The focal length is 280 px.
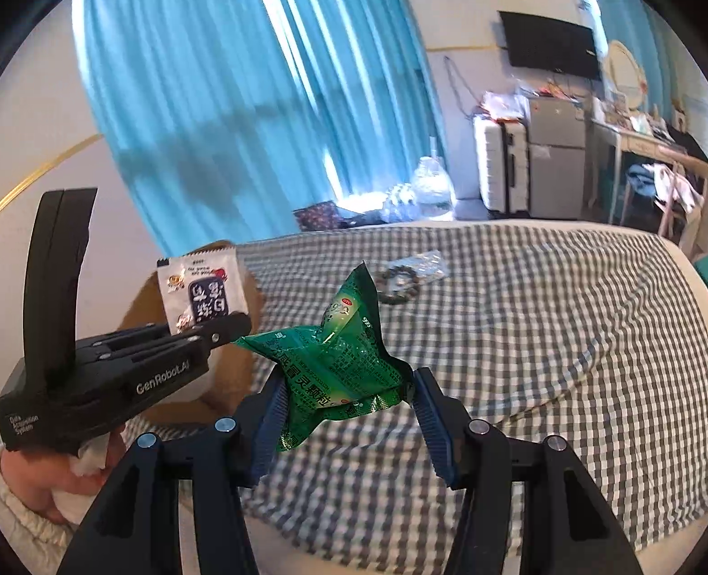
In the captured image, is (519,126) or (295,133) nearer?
(519,126)

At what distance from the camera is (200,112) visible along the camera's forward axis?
91.3 centimetres

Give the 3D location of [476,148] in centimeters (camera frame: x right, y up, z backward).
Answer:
(84.8, 97.4, -162.9)

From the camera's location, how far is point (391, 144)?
1.913 meters

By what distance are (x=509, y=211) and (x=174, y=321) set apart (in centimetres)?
185.3

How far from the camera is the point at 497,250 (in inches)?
16.95

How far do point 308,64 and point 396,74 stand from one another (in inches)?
25.78

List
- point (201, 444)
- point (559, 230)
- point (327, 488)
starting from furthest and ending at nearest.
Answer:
1. point (559, 230)
2. point (327, 488)
3. point (201, 444)

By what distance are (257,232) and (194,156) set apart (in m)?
0.507

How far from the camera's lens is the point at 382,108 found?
1.738 meters

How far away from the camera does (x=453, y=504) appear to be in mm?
201

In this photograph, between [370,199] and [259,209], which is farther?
[370,199]

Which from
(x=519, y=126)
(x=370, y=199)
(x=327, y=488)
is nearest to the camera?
(x=327, y=488)

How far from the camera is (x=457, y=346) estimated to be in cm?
34.5

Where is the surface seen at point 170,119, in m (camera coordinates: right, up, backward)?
(-0.734, 0.687, -0.790)

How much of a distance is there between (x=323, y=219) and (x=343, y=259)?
1.351m

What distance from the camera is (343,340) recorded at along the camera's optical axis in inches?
4.40

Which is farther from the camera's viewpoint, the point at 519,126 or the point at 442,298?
the point at 519,126

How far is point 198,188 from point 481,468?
4.045 feet

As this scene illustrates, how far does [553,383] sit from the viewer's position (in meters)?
0.259

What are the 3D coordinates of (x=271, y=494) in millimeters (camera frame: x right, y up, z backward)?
(-98, -244, -253)

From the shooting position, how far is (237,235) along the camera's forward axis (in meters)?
1.186
